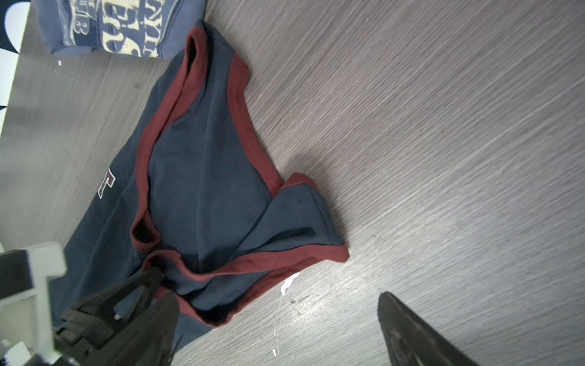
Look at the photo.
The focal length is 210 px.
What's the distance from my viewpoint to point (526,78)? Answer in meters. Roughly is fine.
roughly 0.13 meters

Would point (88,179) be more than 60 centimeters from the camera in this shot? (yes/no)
no

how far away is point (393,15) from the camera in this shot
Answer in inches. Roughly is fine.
roughly 6 inches

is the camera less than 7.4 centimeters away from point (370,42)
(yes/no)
no

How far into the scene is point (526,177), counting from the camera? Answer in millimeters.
roughly 135 millimeters

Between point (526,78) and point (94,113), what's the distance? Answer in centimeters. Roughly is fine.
roughly 49 centimeters

